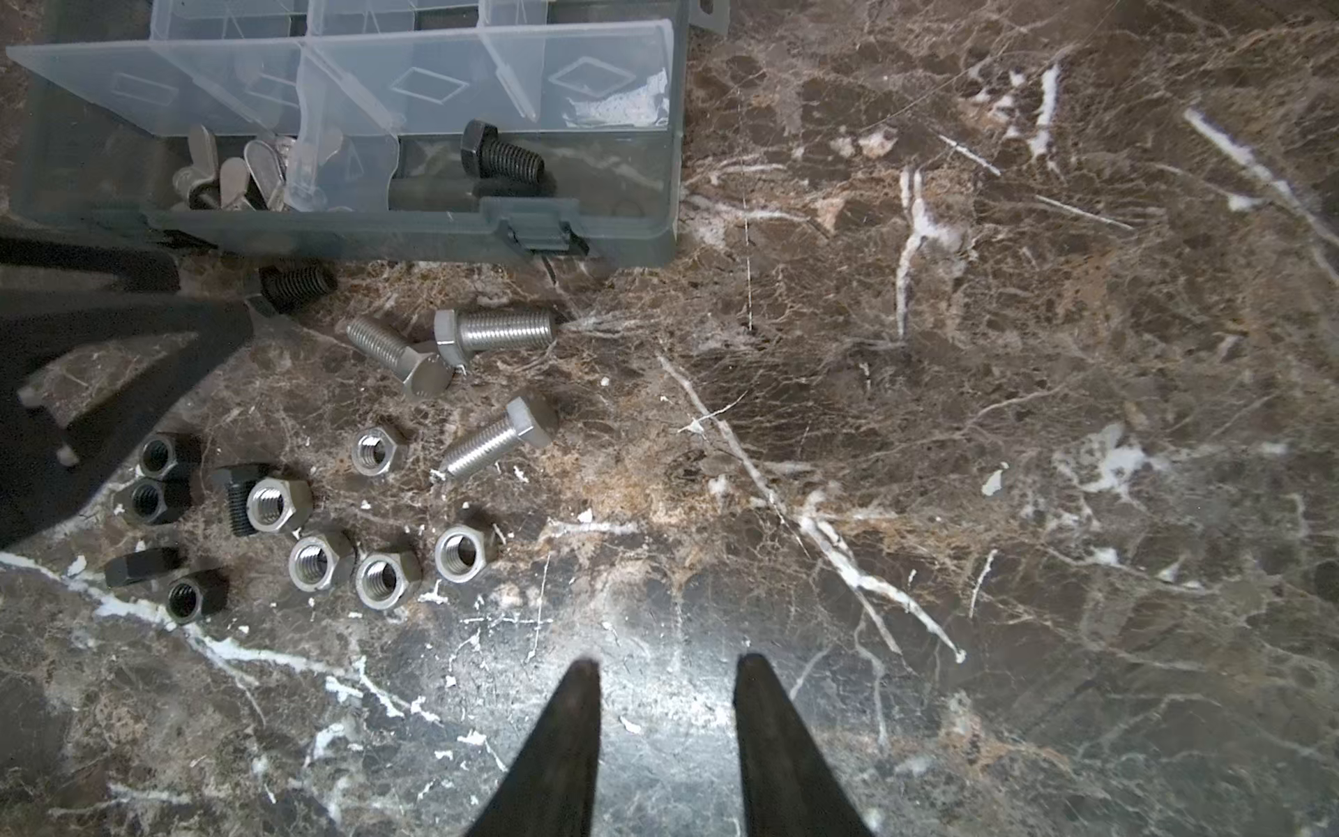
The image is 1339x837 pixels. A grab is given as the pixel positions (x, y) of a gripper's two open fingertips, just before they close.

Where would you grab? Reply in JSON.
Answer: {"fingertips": [[204, 635], [205, 555]]}

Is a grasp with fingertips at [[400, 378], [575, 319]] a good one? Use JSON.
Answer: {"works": true}

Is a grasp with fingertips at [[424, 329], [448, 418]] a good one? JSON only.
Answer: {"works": true}

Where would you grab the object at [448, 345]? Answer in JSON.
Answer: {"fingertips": [[475, 306], [480, 382]]}

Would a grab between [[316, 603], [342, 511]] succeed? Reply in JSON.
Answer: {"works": true}

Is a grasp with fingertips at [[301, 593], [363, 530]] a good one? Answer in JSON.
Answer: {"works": true}

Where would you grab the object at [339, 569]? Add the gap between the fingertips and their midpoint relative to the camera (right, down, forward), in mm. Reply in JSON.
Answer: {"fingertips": [[298, 624], [365, 492]], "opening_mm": 67, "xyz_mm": [-161, 64, 226]}

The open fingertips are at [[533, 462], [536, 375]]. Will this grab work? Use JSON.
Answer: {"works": true}

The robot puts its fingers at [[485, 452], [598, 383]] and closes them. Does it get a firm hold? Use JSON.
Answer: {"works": true}

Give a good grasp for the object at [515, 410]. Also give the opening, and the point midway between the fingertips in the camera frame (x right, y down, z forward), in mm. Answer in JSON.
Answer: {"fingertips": [[508, 437], [575, 399]], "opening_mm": 35, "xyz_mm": [-57, 1, 216]}

